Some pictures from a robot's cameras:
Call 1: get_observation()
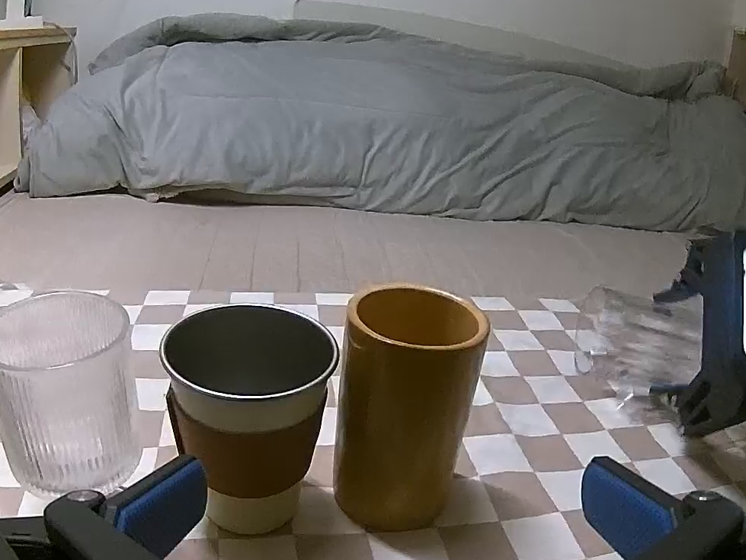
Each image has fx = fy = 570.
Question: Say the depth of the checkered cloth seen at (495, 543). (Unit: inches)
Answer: 11.8in

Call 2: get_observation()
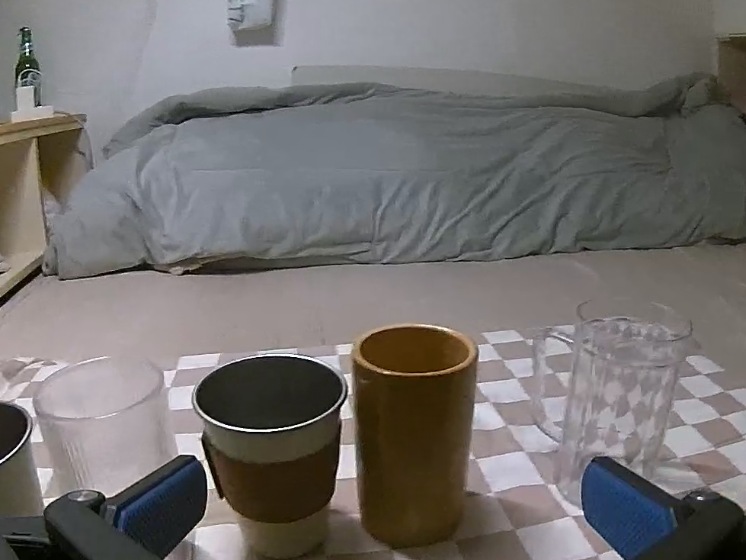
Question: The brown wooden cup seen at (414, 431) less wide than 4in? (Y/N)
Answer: Y

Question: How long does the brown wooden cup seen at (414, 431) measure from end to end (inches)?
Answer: 5.3in

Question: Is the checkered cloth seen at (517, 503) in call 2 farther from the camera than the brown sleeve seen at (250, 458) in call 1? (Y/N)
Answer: Y

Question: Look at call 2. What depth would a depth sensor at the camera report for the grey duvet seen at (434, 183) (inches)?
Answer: 45.7in

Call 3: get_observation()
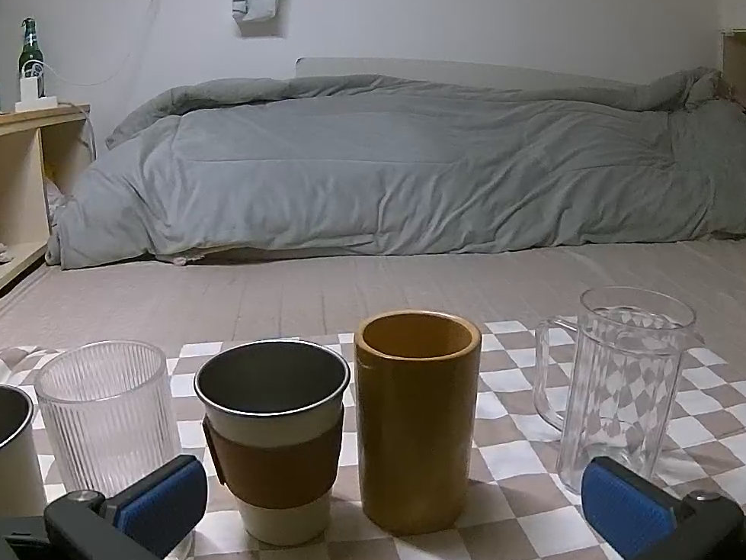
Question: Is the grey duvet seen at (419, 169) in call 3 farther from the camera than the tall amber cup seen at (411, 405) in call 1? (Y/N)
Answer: Y

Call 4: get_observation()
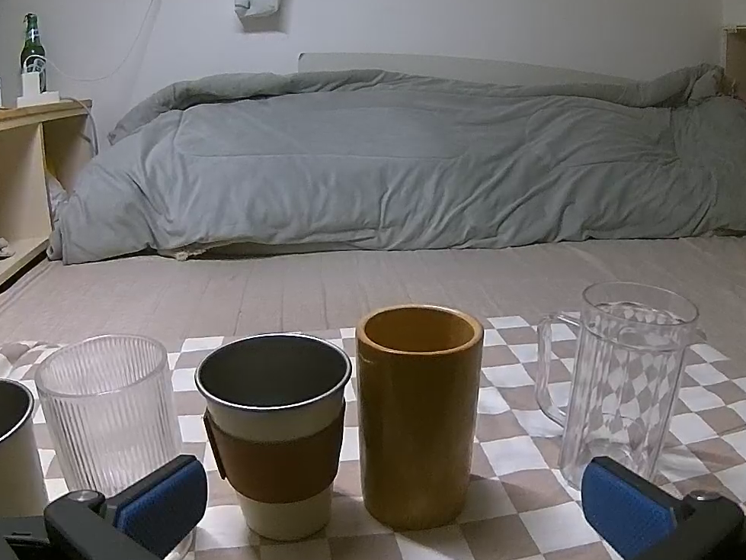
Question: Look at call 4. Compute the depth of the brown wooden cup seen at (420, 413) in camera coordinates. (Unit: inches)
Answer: 11.8in

